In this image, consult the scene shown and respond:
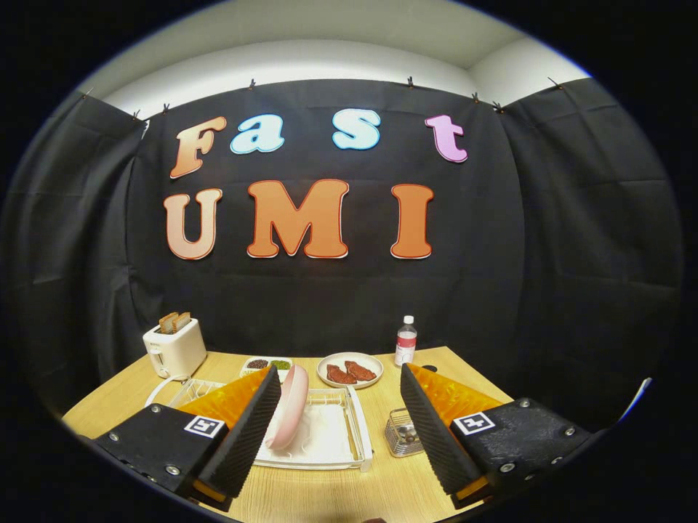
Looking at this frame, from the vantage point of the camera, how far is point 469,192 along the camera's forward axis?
2.666 feet

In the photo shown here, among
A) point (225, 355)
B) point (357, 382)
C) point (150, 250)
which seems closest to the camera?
point (357, 382)

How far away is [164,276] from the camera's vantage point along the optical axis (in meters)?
0.750

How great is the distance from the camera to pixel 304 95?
734mm

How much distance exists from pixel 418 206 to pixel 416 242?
14.6 cm

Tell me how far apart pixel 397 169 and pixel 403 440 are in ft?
2.901

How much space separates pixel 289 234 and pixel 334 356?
18.91 inches

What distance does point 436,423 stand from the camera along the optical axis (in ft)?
0.225

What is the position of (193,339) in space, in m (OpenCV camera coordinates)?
(-0.455, 0.259, 0.552)

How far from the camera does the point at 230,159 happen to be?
73.4 centimetres

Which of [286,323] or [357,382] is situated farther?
[286,323]

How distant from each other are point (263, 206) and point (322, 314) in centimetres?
46.9

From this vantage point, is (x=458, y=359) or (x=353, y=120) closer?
(x=458, y=359)

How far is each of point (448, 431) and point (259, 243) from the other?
2.598 feet

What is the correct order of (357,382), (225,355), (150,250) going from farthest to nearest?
(150,250), (225,355), (357,382)

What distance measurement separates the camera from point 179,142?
2.299ft

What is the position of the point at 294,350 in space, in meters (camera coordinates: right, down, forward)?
(-0.198, 0.371, 0.794)

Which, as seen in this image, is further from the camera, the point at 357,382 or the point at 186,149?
the point at 186,149

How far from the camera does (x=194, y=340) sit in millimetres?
564

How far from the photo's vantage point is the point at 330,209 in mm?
773

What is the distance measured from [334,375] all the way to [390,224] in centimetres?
57.8

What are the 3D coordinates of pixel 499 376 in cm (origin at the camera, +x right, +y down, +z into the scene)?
(72.0, 60.5, 82.2)

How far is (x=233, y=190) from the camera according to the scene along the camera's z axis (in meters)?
0.744
